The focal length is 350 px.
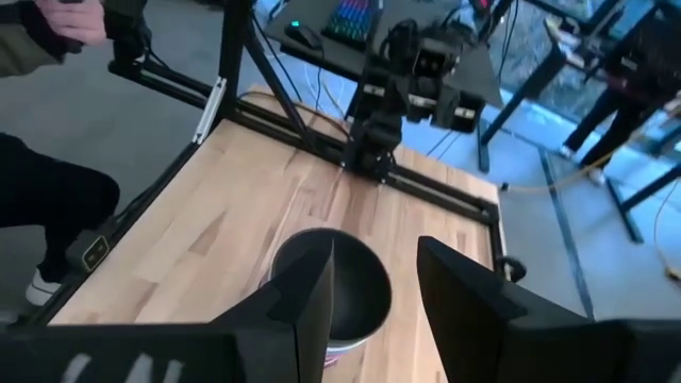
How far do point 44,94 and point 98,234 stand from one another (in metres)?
1.84

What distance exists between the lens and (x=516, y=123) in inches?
143.90

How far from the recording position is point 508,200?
8.865 ft

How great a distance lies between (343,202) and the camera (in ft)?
2.62

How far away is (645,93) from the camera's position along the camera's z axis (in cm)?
212.6

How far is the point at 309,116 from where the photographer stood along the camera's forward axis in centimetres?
96.2

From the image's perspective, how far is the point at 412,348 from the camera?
620 mm

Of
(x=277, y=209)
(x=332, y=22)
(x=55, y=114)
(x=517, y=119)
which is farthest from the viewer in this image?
(x=517, y=119)

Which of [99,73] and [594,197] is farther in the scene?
[594,197]

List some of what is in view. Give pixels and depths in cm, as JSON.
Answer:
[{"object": "black bowl", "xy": [356, 288], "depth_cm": 45.0}]

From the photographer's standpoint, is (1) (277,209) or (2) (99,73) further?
(2) (99,73)

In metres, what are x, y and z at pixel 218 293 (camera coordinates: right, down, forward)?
(-0.214, 0.166, 0.568)

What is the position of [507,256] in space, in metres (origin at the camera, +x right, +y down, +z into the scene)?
(0.380, 0.154, 0.822)

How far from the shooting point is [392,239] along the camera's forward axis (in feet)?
2.54

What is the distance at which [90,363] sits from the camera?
3.5 centimetres

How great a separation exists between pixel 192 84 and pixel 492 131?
273.0cm

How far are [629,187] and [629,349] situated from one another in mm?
4501

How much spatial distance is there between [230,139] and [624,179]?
166.66 inches
